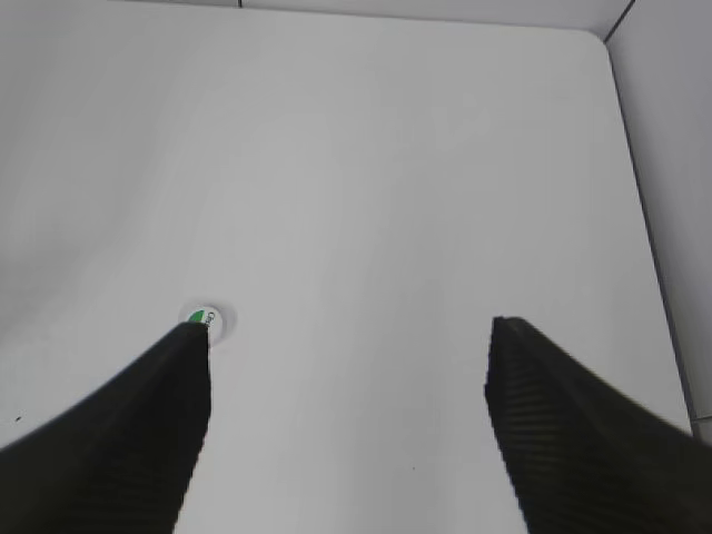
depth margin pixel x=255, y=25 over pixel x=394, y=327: 3.5 inches.
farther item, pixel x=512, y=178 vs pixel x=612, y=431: Pixel x=512, y=178.
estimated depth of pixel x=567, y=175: 19.4 inches.
